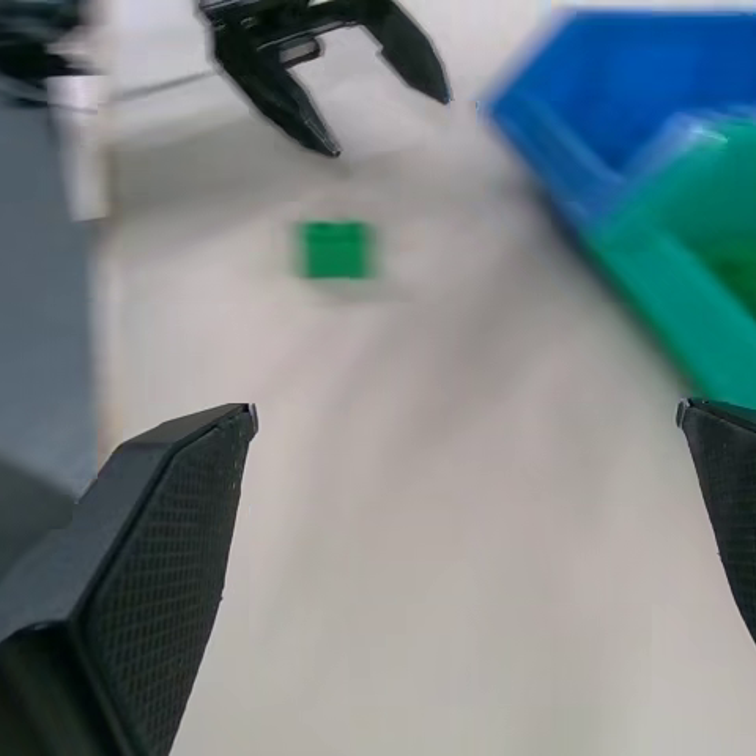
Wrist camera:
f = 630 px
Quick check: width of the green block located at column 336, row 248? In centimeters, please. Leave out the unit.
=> 3.0
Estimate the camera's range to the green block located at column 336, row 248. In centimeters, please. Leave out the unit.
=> 27.3
